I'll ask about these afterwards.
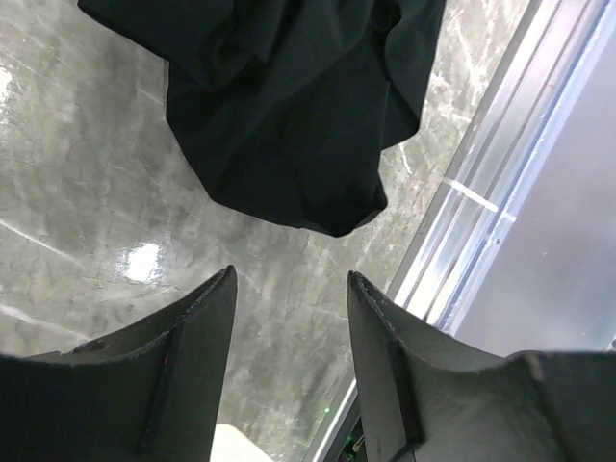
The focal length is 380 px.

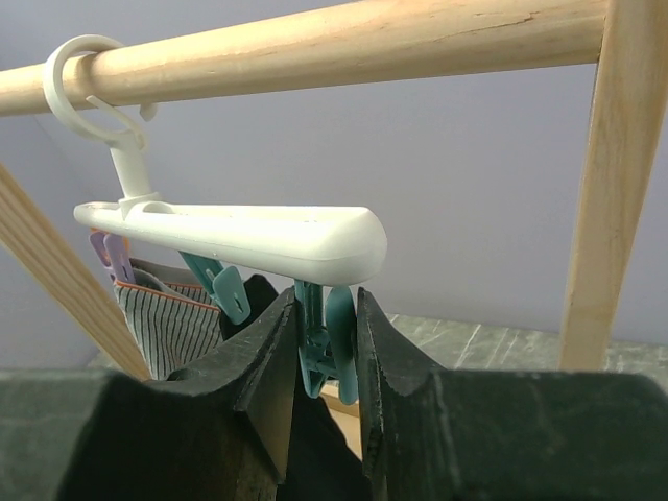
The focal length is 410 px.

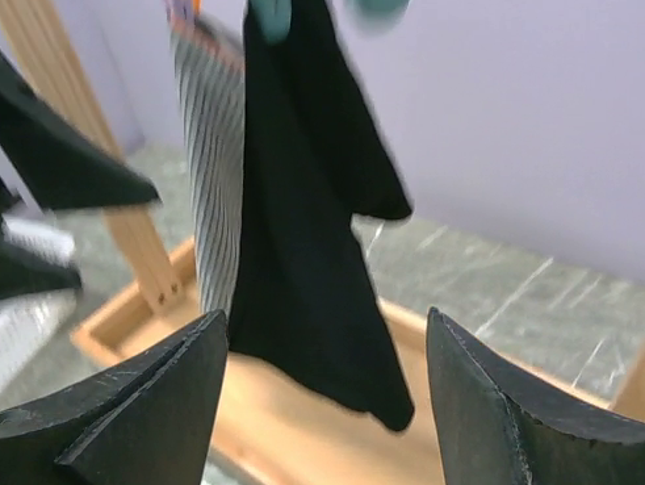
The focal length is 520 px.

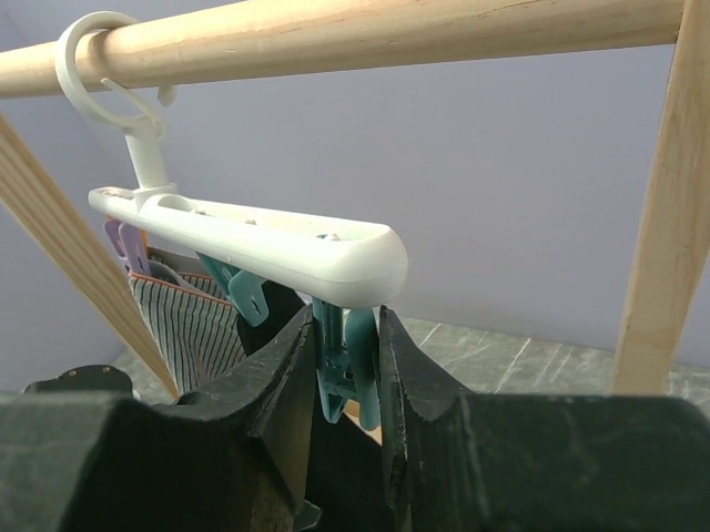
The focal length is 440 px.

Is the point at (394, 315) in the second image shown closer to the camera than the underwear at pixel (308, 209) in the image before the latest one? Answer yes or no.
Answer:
No.
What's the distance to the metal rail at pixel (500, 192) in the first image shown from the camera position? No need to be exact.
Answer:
29 centimeters.
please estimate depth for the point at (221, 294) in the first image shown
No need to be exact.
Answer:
12 centimeters.
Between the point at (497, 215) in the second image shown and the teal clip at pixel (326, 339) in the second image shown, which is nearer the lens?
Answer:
The teal clip at pixel (326, 339) in the second image shown.
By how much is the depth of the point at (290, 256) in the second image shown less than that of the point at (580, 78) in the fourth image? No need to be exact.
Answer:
31 centimeters.
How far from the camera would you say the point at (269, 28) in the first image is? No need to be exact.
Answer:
12 centimeters.
